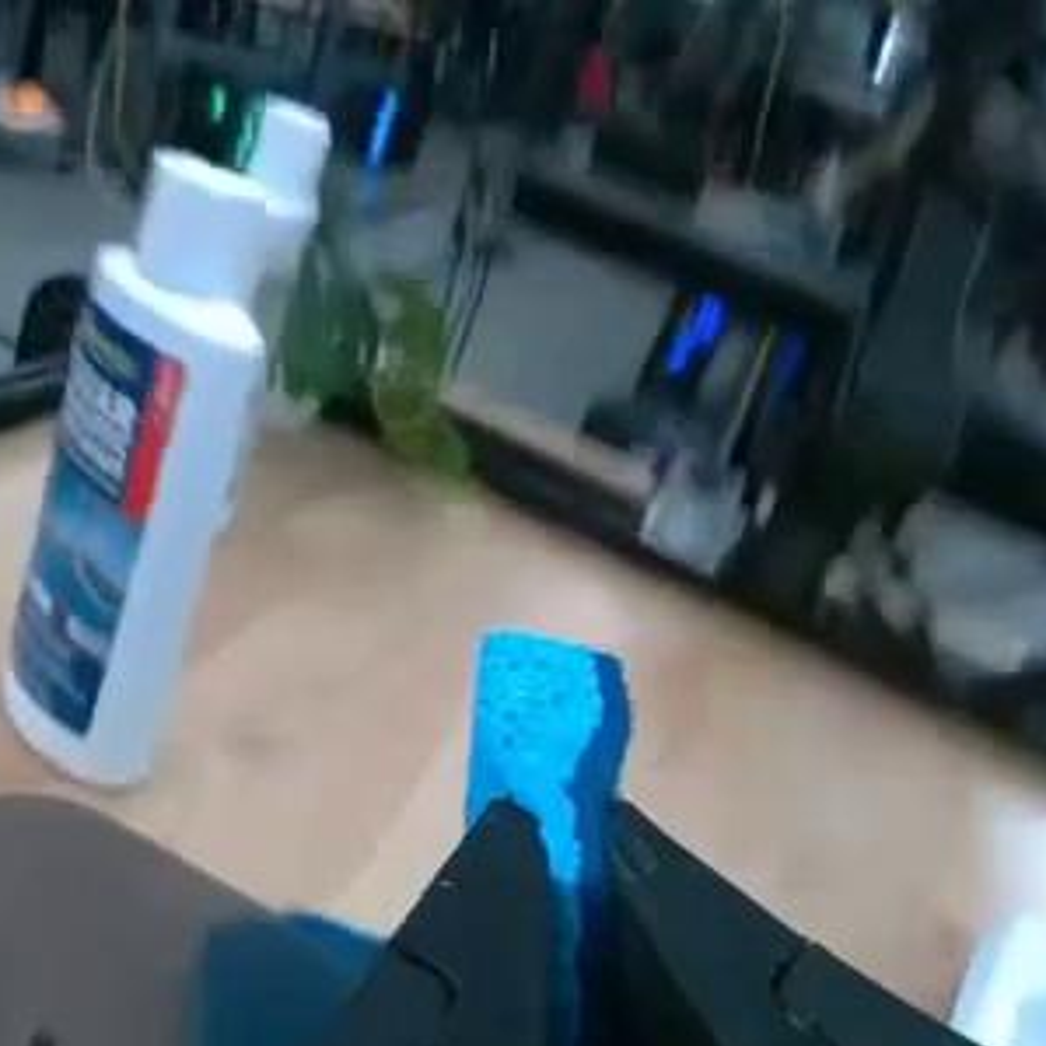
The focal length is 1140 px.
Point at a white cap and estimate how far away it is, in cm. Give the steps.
Position in the image: (204, 211)
Opposite edges: (141, 215), (264, 242)
Apparent span = sqrt((264 - 141)^2 + (242 - 215)^2) = 126 px
True span: about 3.1 cm
Depth = focal length * true span / apparent span = 1140 * 3.1 / 126 = 28.0 cm
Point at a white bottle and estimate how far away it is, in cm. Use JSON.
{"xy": [166, 355], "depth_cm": 28.7}
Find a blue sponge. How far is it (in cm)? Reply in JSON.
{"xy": [554, 687], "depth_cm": 11.0}
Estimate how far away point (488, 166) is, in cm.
106.5
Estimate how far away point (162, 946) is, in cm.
22.4
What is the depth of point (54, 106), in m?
4.378
